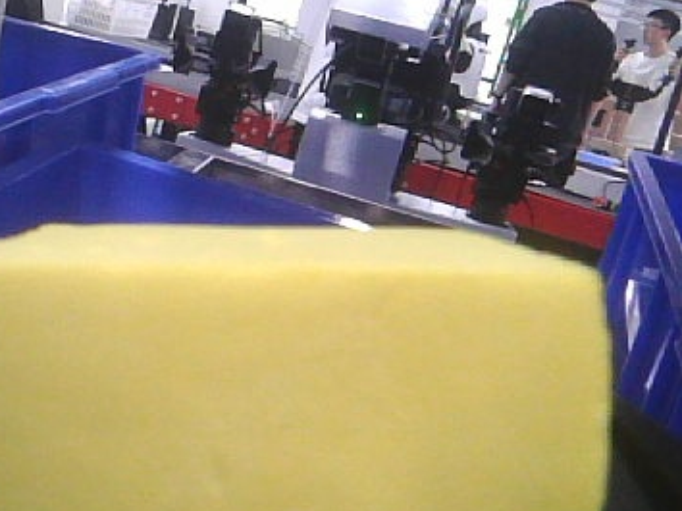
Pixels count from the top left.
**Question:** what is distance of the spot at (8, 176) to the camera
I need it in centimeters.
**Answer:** Estimated at 64.7 cm.

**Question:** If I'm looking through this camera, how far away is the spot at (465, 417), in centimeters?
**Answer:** 8.3 cm from the camera.

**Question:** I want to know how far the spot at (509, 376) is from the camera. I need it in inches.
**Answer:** Around 3.3 in.

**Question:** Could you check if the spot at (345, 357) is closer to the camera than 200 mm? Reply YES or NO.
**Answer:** YES

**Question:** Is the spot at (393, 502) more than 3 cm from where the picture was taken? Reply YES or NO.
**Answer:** YES

